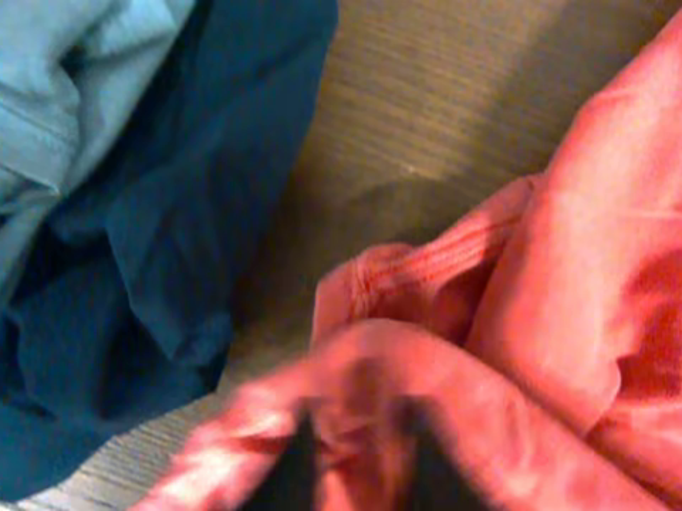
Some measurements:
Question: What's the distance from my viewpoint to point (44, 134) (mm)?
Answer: 129

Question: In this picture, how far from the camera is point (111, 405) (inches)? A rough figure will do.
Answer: 5

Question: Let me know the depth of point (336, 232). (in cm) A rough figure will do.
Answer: 18

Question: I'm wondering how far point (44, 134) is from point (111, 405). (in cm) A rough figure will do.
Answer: 7

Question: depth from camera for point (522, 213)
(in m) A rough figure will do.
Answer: 0.16

